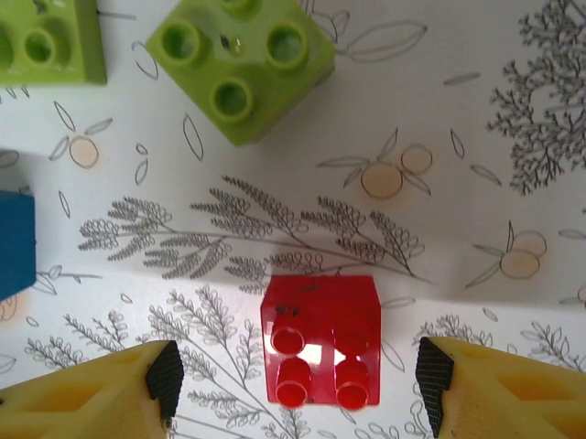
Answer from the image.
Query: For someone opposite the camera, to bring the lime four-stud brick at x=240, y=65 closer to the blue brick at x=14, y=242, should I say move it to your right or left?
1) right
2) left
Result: 1)
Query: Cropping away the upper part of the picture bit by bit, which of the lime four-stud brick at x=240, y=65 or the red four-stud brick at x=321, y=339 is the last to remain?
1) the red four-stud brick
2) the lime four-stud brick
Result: 1)
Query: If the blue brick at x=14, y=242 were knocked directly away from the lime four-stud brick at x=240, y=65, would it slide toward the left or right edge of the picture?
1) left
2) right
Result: 1)
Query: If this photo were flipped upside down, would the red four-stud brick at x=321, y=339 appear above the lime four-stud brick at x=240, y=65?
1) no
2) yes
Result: 2)
